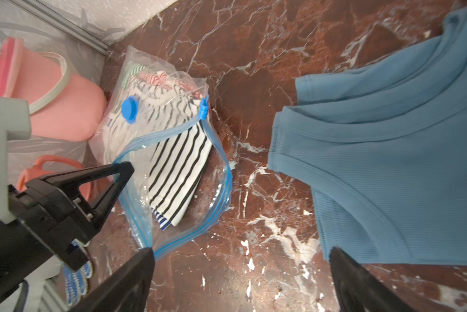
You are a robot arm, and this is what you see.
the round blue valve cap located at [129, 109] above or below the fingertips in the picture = above
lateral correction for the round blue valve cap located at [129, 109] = left
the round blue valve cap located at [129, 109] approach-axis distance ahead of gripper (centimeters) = 28.7
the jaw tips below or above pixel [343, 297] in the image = above
